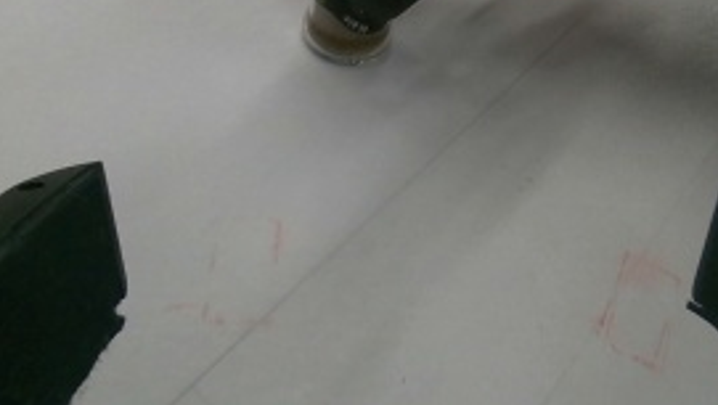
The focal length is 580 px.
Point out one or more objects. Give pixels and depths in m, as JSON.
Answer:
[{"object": "jar", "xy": [348, 14], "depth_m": 0.246}]

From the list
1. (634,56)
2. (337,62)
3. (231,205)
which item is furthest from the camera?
(634,56)

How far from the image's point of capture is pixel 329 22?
0.253 meters

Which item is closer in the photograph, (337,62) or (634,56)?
(337,62)

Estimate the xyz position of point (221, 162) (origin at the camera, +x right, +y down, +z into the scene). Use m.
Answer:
(-0.055, -0.016, 0.232)

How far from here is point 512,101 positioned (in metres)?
0.270

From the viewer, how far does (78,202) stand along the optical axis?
77mm

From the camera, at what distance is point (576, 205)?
0.790 ft

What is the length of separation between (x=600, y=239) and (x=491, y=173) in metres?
0.052

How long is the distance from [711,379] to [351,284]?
138mm

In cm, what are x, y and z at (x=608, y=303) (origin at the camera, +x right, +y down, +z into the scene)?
(9.6, 3.9, 21.7)

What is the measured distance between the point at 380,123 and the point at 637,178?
0.117m

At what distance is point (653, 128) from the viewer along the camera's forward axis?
27.2 cm

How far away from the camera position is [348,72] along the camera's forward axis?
0.879ft

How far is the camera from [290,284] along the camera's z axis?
0.207 m

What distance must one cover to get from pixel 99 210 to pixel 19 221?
14 mm

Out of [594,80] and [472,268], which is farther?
[594,80]

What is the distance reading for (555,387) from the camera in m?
0.196
